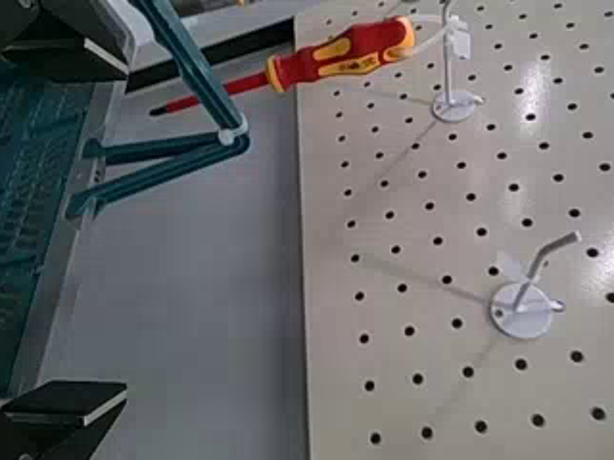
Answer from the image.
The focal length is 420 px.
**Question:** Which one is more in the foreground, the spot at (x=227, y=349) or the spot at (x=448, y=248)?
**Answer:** The spot at (x=448, y=248).

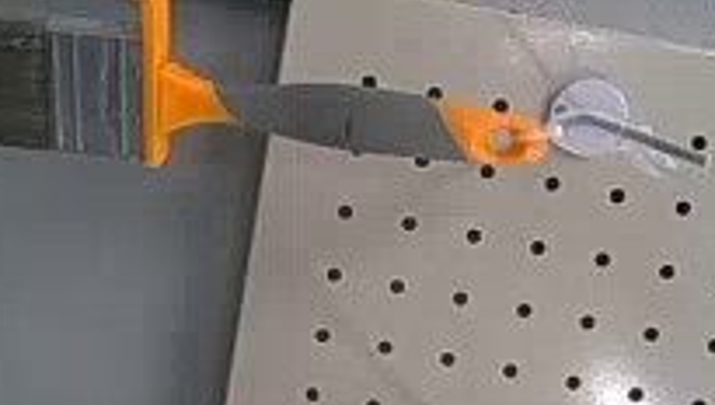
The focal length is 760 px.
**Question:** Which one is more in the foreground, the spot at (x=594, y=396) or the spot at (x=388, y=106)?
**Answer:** The spot at (x=388, y=106).

